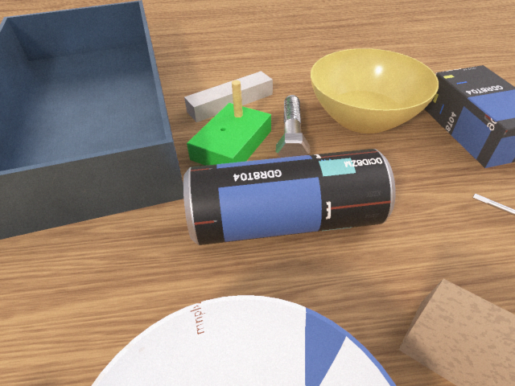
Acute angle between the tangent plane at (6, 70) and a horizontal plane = 90°
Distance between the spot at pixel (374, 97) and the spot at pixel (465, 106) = 0.086 m
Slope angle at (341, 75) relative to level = 56°
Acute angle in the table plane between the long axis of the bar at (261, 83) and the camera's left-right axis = 33°
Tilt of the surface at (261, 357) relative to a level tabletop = 58°
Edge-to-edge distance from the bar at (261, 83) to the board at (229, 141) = 0.014 m
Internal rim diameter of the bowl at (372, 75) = 0.109 m
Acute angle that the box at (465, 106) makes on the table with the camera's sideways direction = 76°
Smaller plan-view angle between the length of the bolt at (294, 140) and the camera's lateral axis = 87°
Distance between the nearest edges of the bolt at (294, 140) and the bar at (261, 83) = 0.035 m
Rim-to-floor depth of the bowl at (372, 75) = 0.035 m
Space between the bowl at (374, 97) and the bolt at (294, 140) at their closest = 0.017 m
